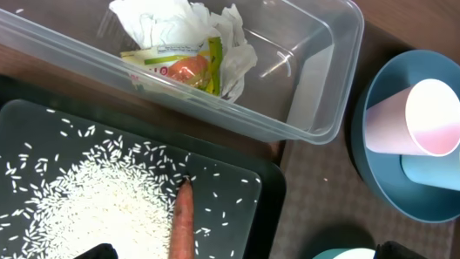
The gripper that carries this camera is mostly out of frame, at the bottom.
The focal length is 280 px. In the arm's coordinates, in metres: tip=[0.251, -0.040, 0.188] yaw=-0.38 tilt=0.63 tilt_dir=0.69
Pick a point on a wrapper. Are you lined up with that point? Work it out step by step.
Wrapper: pixel (185, 67)
Where the gripper would land if lowered vertically: (180, 208)
Error right in the picture ~ -0.004 m
Error up in the picture ~ 0.120 m
Picture right, in the arm's axes = (cos(yaw), sin(yaw)) = (cos(-0.38), sin(-0.38)) = (0.929, -0.371)
Picture up, in the arm's axes = (-sin(yaw), cos(yaw)) = (0.371, 0.929)
Move = error right * picture right + error up * picture up = -0.004 * (0.929, -0.371) + 0.120 * (0.371, 0.929) = (0.041, 0.113) m
Goal = tip + move = (0.251, -0.040) + (0.041, 0.113) = (0.292, 0.073) m
Length of the move = sqrt(0.041**2 + 0.113**2) = 0.120 m
Lined up (within 0.02 m)? 0.120 >= 0.02, so no
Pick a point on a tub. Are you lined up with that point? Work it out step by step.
Tub: pixel (318, 60)
Where the gripper would land if lowered vertically: (180, 208)
Error right in the picture ~ 0.133 m
Error up in the picture ~ 0.150 m
Picture right, in the arm's axes = (cos(yaw), sin(yaw)) = (cos(-0.38), sin(-0.38)) = (0.929, -0.371)
Picture up, in the arm's axes = (-sin(yaw), cos(yaw)) = (0.371, 0.929)
Move = error right * picture right + error up * picture up = 0.133 * (0.929, -0.371) + 0.150 * (0.371, 0.929) = (0.179, 0.090) m
Goal = tip + move = (0.251, -0.040) + (0.179, 0.090) = (0.430, 0.050) m
Length of the move = sqrt(0.179**2 + 0.090**2) = 0.200 m
Lined up (within 0.02 m)? 0.200 >= 0.02, so no
